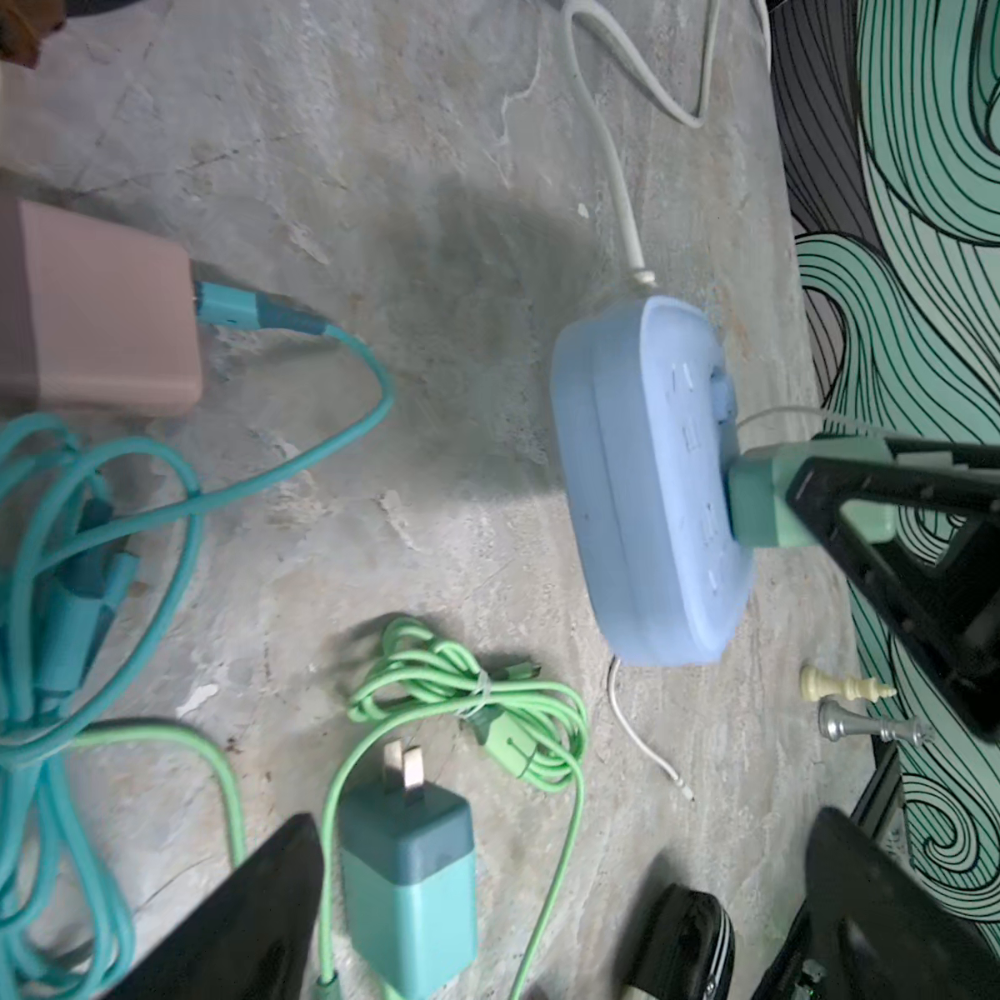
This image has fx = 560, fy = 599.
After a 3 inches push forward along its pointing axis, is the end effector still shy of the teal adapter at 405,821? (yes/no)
No.
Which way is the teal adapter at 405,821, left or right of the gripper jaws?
I'd say left.
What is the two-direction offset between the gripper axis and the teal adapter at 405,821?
Go 1.8 inches left and 2.5 inches down.
